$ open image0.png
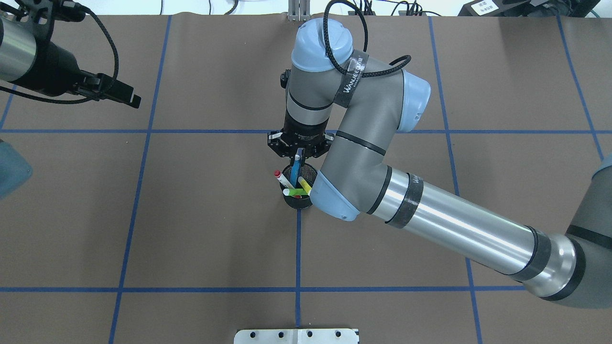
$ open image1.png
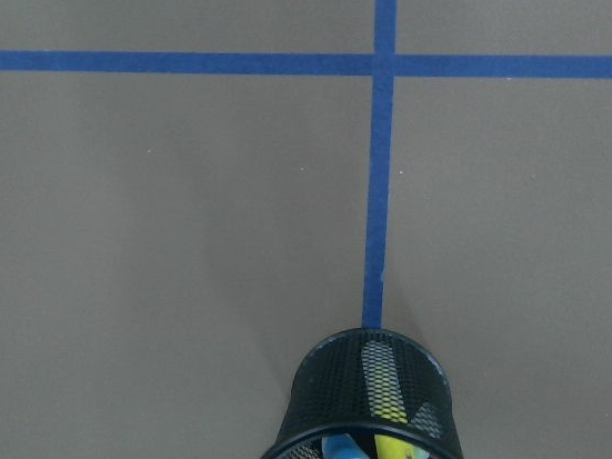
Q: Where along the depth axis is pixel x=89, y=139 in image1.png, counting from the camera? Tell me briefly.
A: Around 0.268 m.
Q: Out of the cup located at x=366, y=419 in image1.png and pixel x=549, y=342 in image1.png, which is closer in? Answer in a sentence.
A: The cup located at x=366, y=419 in image1.png is in front.
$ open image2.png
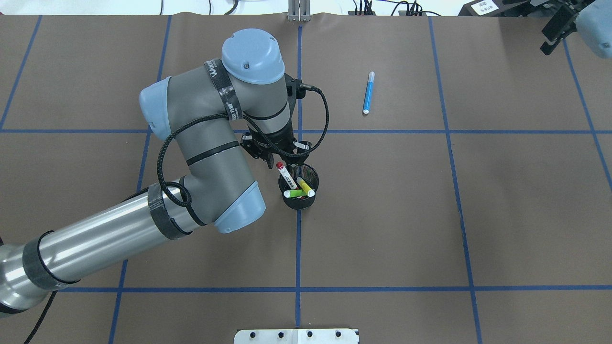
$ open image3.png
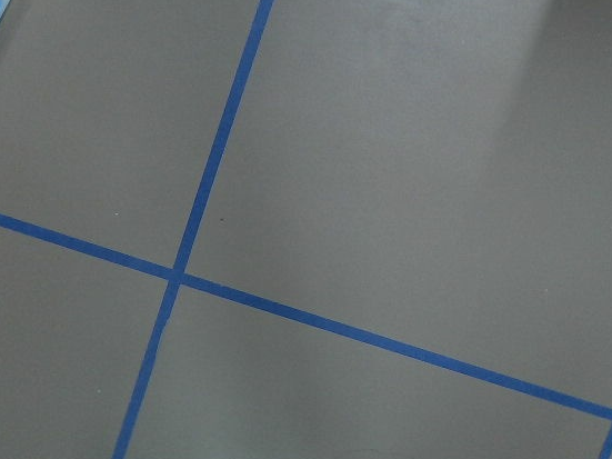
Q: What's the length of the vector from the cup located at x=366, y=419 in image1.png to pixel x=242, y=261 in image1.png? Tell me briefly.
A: Approximately 0.109 m.
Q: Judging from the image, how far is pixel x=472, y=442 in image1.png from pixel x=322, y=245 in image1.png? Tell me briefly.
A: Around 0.128 m, point to point.
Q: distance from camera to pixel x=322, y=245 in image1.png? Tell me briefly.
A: Estimated at 0.260 m.
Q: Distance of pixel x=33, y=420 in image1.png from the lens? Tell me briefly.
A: Estimated at 0.304 m.
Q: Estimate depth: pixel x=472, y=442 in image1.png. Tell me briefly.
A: About 0.266 m.
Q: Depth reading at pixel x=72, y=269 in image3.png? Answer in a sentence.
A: The camera is 0.426 m from pixel x=72, y=269 in image3.png.
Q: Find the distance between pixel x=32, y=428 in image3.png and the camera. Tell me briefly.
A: Roughly 0.444 m.
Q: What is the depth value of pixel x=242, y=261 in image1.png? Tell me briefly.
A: Roughly 0.268 m from the viewpoint.
